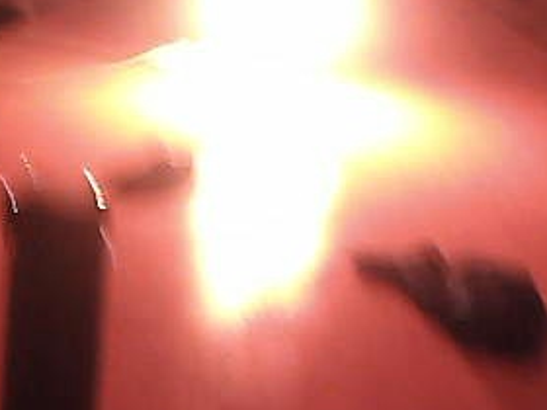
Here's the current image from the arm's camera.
Question: If I'm looking through this camera, how far away is the thermos cup @ (55,330)?
Answer: 22.5 in

Question: How much is the distance from the spot at (460,311) to the thermos cup @ (55,330)?
Answer: 17.9 in

Question: Find the depth of the spot at (213,393).
Answer: 29.6 in

Question: Estimate how far from the lens the spot at (352,305) is.
Answer: 36.4 in

Question: From the spot at (67,155), how far is the spot at (49,307)?
Answer: 30.3 in

Question: Find the distance between the spot at (460,311) and the camera.
Answer: 35.2 in

Question: Please give distance of the spot at (352,305) from the spot at (213,393).
Answer: 8.7 in

Question: What distance separates the spot at (67,155) from the camera?
Answer: 51.4 in

